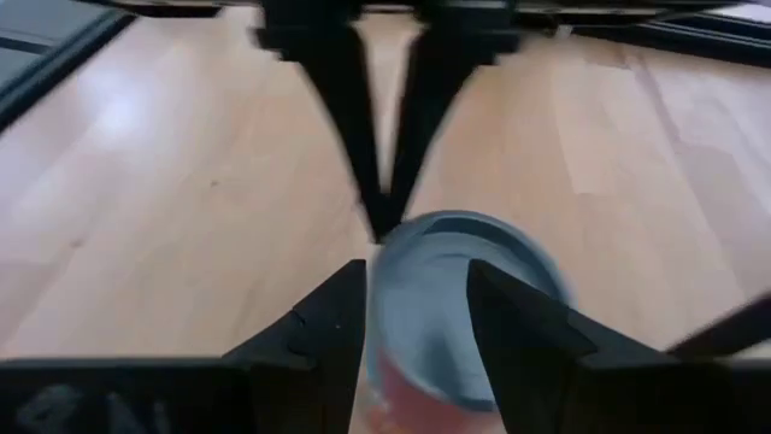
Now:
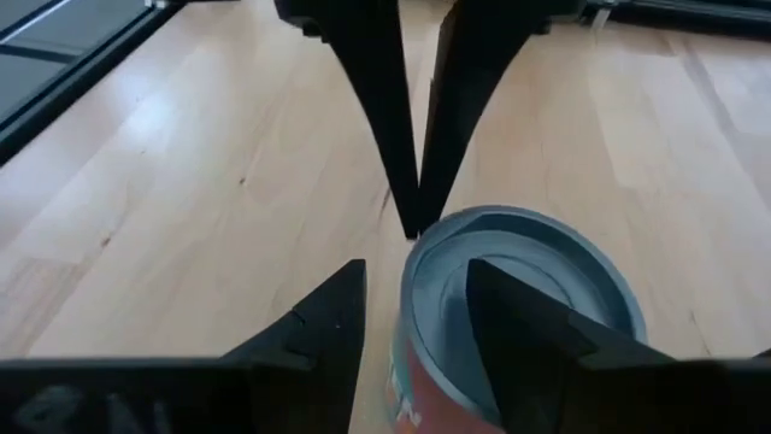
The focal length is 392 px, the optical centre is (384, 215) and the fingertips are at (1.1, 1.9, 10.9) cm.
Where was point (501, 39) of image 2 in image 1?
[454, 66]
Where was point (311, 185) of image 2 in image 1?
[281, 190]
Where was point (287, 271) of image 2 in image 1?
[257, 275]
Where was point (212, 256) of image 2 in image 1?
[184, 259]
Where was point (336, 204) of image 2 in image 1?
[305, 209]
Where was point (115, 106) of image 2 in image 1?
[86, 104]
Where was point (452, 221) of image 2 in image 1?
[413, 224]
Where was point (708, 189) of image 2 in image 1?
[654, 197]
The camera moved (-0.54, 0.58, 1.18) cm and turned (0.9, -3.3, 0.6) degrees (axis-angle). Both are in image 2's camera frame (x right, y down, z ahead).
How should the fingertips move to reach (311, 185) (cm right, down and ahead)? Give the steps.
In image 1: (281, 190)
Lens distortion: small, but the parallax is too slight for a reliable depth
Depth ≈ 23.0 cm
Right of the camera = (x - centre x) × depth / focal length = (311 - 384) × 23.0 / 392 = -4.3 cm
Down from the camera = (y - centre y) × depth / focal length = (185 - 215) × 23.0 / 392 = -1.8 cm
Offset = (right, down, depth) - fingertips = (-4.3, -1.8, 23.0) - (1.1, 1.9, 10.9) = (-5.4, -3.7, 12.1) cm
Would the fingertips close on that exact spot? no
